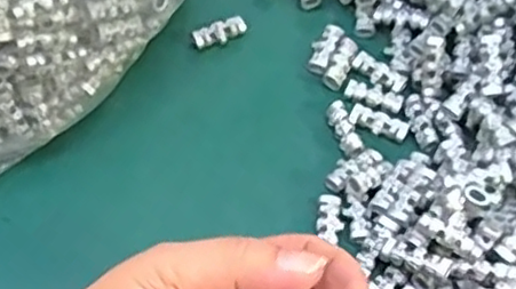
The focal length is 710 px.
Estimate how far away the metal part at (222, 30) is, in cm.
39.8
